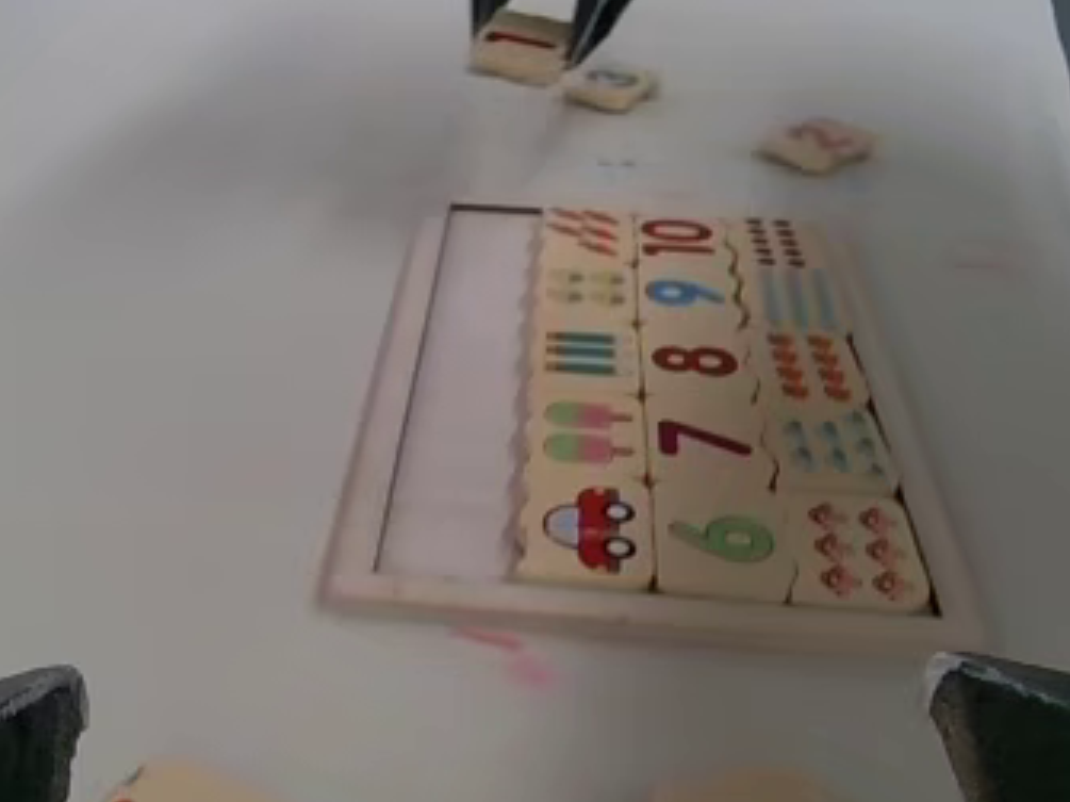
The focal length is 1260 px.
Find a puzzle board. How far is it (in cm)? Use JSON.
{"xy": [637, 429], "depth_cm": 29.9}
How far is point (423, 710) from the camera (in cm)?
23.6
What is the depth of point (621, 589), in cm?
25.8
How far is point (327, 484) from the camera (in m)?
0.29
